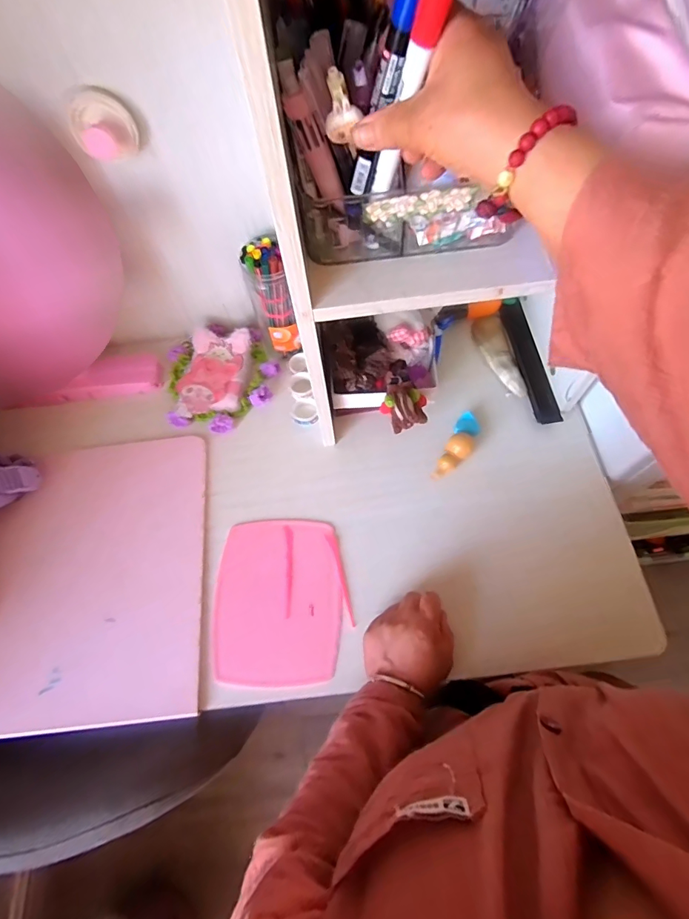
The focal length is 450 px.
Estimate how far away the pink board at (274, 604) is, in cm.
49.8
